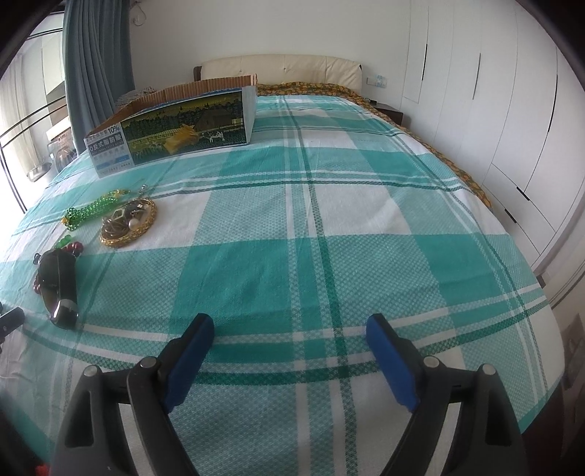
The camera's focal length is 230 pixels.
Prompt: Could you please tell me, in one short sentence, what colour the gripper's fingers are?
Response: The gripper's fingers are black.

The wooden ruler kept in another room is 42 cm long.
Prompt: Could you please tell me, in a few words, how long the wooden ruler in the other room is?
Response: It is 42 cm long.

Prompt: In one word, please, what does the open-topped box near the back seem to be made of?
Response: Cardboard

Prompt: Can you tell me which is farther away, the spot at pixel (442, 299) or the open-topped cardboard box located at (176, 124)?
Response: The open-topped cardboard box located at (176, 124).

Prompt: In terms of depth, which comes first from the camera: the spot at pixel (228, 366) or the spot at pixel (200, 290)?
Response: The spot at pixel (228, 366).

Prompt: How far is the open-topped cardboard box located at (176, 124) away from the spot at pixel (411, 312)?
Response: 33.5 cm.

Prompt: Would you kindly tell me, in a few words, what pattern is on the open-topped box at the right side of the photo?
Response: The box is on the left, with a picture on its side.

